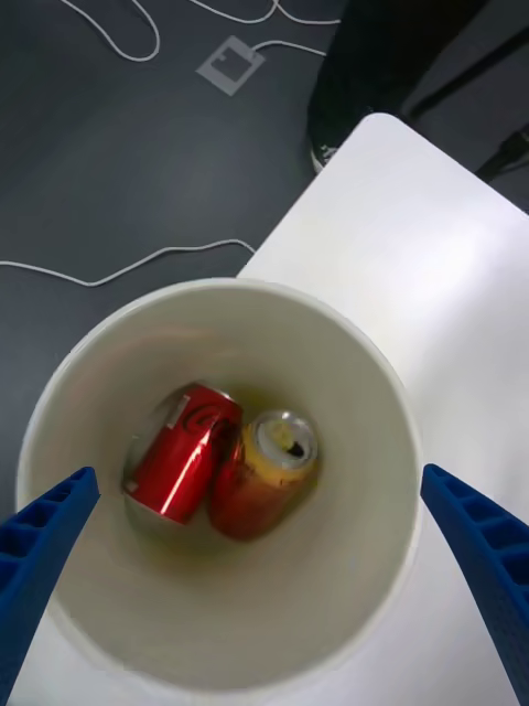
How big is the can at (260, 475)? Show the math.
Real span ≈ 12.1 cm
Edge pixels: (223, 532), (299, 417)
Span in pixels = √((299 - 223)² + (532 - 417)²) = 138 px
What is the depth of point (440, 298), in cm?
55.6
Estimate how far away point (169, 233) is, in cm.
134.9
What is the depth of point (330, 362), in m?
0.29
